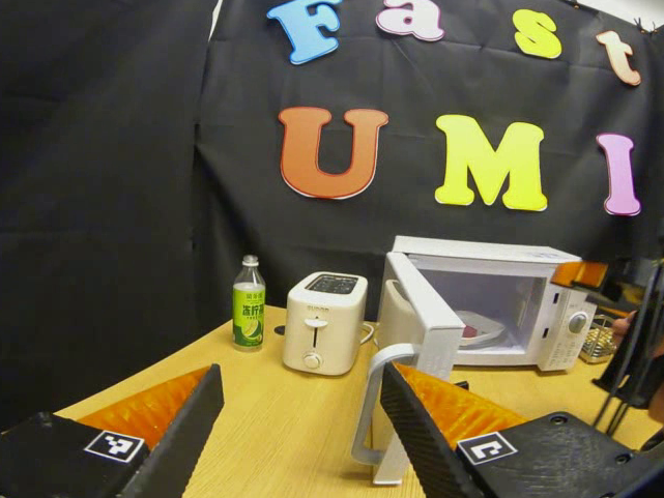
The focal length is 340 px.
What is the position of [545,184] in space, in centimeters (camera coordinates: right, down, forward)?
(62.1, -19.5, 80.0)

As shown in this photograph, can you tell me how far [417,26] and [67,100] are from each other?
3.425 ft

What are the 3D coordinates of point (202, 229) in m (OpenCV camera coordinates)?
(-0.379, -0.062, 0.917)

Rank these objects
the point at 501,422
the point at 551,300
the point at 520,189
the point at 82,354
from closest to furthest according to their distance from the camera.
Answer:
the point at 501,422 → the point at 551,300 → the point at 82,354 → the point at 520,189

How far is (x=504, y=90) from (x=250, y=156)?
2.653ft

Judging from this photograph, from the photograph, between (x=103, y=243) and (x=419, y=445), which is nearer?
(x=419, y=445)

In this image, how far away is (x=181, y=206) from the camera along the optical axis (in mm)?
849

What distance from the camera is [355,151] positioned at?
0.876 metres

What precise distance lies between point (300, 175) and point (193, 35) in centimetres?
61.1

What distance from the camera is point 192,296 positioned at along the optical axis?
924 mm

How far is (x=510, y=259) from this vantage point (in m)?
0.500

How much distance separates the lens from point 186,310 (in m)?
0.912

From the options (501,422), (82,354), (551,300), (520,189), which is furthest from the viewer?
(520,189)

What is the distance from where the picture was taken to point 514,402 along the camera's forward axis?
427 mm

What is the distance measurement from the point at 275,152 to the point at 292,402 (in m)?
0.730

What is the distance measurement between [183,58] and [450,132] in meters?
0.811

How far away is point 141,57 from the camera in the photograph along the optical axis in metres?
0.625

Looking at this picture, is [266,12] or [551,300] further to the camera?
[266,12]

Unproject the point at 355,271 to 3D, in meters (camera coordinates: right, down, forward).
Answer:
(0.066, 0.072, 0.905)

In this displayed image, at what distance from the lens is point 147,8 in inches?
22.59

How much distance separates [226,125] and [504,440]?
0.987m

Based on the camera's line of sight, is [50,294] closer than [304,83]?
Yes

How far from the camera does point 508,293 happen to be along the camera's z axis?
609mm
